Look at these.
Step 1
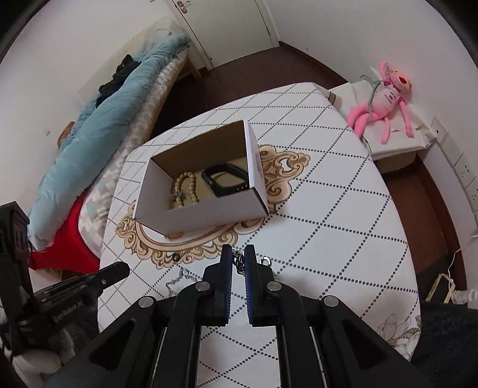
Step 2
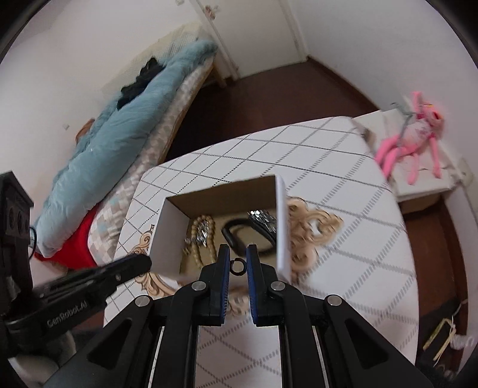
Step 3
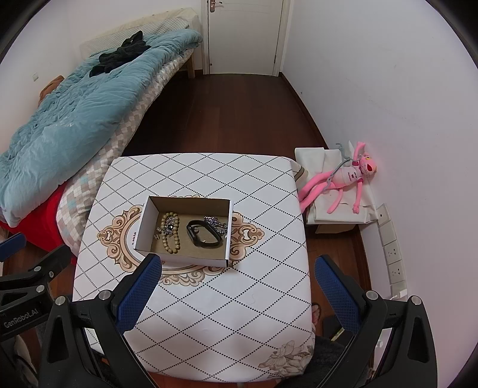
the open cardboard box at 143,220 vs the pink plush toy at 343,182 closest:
The open cardboard box.
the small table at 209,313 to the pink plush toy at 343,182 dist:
765 mm.
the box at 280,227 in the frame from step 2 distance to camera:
176 mm.
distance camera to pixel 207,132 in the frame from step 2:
1366 mm.
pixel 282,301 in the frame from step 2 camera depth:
65 mm.
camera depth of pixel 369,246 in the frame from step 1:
171 mm.
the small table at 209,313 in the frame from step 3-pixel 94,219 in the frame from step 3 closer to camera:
The small table at 209,313 in the frame from step 3.
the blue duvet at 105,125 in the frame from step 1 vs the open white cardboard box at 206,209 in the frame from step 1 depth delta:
254 mm.
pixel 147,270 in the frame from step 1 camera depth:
271 mm.
